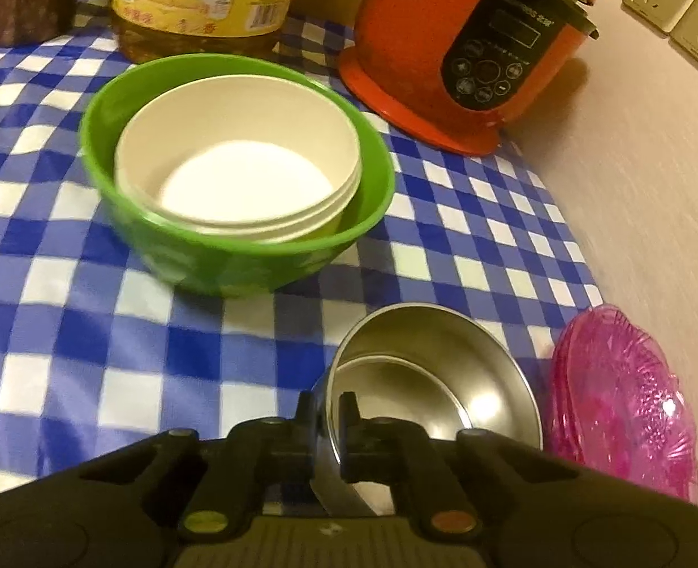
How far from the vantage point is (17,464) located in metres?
0.124

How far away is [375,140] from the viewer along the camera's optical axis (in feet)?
0.704

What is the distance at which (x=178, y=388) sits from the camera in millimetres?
177

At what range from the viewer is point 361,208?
0.197 m

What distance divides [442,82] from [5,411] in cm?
38.4

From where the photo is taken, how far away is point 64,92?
9.96 inches

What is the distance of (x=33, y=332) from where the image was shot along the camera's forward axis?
0.519 ft

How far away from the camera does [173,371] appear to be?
18.0cm

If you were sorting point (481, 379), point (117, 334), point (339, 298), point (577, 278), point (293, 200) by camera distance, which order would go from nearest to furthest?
point (117, 334), point (481, 379), point (293, 200), point (339, 298), point (577, 278)

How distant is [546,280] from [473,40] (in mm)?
217

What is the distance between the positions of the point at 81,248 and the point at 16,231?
0.046 metres

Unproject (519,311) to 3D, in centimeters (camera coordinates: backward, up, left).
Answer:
(-30.8, -2.1, -13.2)

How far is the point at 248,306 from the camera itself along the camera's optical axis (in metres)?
0.216

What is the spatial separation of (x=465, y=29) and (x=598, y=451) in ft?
1.127

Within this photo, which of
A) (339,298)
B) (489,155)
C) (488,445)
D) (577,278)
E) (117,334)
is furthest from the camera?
(489,155)

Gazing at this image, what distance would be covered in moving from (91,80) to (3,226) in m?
0.167

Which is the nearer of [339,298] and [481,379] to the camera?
[481,379]

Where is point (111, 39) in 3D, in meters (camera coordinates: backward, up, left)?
(-0.316, 0.244, 0.230)

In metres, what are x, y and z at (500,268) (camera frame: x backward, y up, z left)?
(-0.329, 0.013, -0.124)

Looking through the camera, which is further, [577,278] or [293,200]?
[577,278]

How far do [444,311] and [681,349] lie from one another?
0.291 metres

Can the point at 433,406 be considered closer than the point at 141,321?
No

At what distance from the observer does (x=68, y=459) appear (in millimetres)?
136
